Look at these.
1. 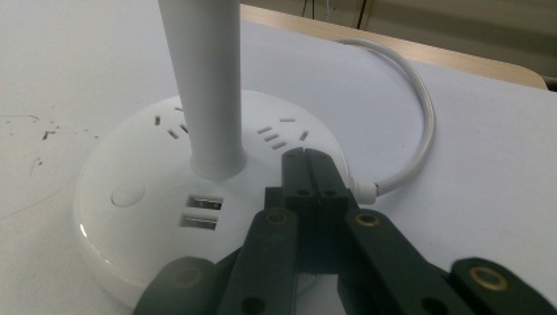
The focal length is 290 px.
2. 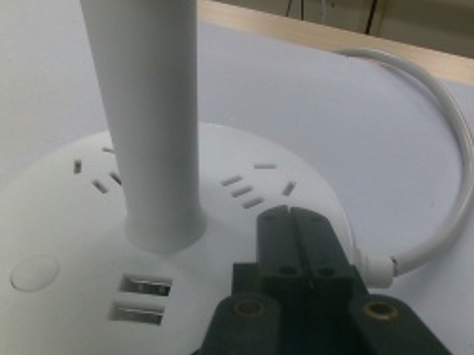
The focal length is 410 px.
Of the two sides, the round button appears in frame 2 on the left.
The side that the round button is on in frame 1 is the left.
